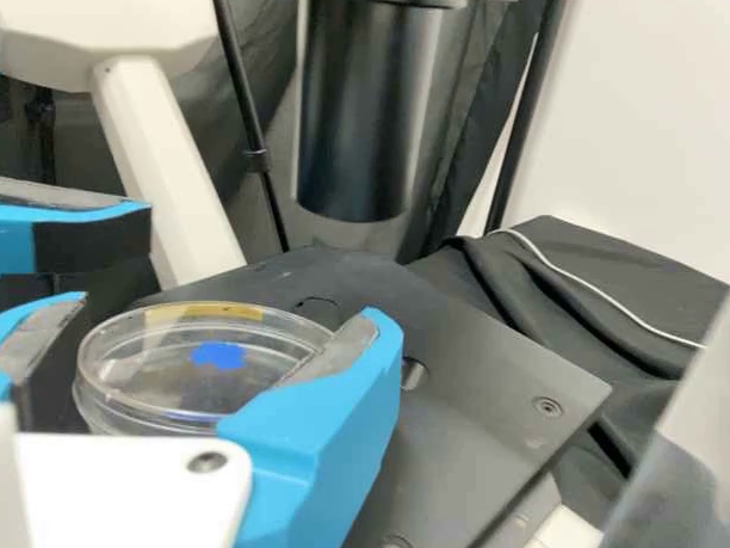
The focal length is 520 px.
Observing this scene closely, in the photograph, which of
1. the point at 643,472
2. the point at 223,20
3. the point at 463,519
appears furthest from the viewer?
the point at 223,20

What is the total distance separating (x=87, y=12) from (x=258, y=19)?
541mm

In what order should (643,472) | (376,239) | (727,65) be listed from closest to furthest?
(643,472), (727,65), (376,239)

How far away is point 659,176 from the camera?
0.84m

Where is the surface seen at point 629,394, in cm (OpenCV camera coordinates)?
(27.1, 12.4, 53.4)

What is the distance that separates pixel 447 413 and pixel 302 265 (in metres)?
0.13

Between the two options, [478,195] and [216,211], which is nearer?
[216,211]

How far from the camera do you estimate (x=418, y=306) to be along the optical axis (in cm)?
29.4

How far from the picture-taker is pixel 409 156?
0.18 m

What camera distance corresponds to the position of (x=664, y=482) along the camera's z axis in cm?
12.3

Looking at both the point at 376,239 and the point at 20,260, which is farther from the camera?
the point at 376,239

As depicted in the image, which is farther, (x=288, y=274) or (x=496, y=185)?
(x=496, y=185)

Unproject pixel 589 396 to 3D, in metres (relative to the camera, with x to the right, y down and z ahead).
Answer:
(0.107, 0.059, 0.247)

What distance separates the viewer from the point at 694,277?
31.78 inches

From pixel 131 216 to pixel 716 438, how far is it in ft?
0.73

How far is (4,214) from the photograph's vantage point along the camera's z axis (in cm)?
20.8

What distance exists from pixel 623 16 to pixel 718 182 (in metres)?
0.30

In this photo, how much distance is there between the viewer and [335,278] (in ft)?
1.00

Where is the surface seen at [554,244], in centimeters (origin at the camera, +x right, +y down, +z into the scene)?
(31.2, -4.9, 85.3)

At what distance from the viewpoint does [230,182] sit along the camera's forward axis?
925 millimetres

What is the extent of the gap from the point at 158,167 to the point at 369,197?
174 mm

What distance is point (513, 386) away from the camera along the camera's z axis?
0.25m
